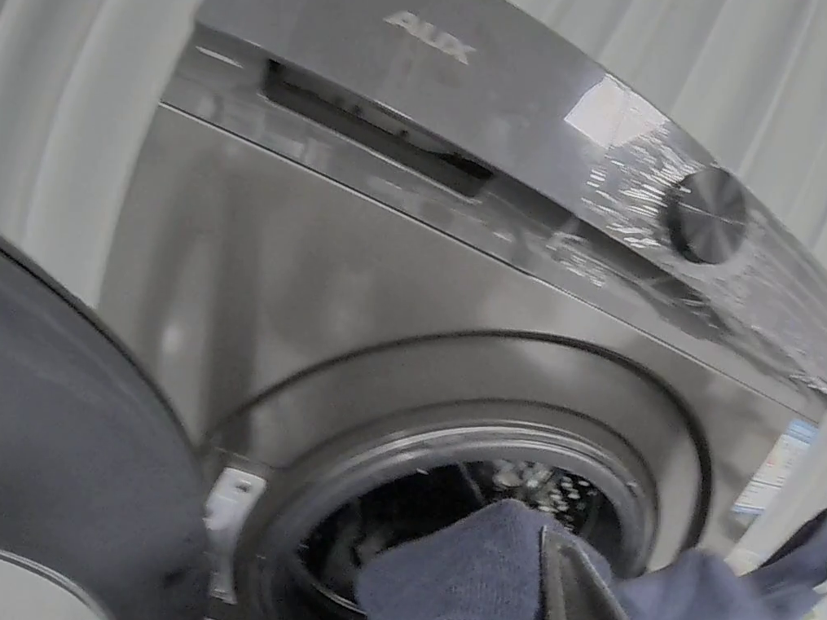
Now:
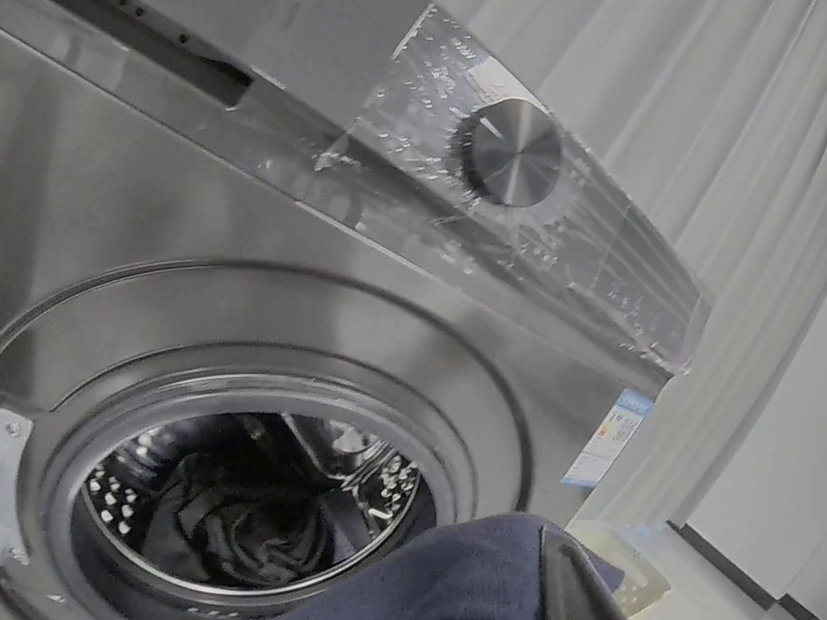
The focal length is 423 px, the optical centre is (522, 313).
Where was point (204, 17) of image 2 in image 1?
[441, 119]
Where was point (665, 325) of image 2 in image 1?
out of view
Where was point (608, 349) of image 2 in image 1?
[782, 382]
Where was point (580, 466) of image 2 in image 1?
[749, 494]
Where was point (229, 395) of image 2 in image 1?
[463, 448]
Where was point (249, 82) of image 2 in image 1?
[488, 176]
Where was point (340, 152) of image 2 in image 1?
[571, 232]
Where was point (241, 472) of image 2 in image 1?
[415, 504]
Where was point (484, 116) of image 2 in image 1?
[683, 186]
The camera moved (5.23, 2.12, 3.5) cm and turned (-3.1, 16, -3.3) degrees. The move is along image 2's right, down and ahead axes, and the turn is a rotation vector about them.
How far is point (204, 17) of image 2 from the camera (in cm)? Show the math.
Same point in image 1: (441, 119)
Lens distortion: too large to triangulate
Estimated depth ≈ 12.6 cm
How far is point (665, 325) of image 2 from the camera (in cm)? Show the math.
Same point in image 1: out of view, so can't triangulate
Estimated depth ≈ 37.6 cm
